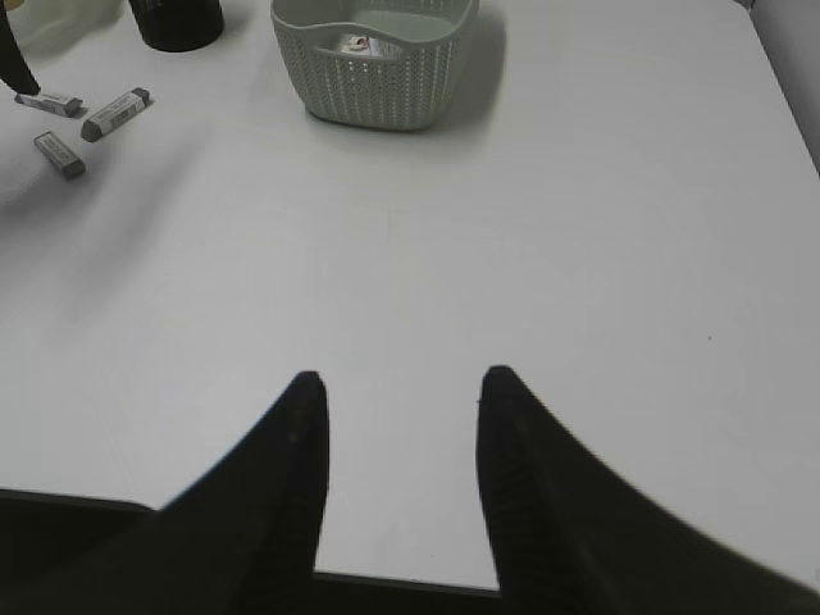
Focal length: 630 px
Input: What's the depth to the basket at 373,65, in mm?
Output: 455 millimeters
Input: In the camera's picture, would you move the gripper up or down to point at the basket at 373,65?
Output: up
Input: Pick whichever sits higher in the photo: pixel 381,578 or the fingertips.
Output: the fingertips
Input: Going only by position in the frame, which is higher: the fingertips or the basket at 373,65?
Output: the basket at 373,65
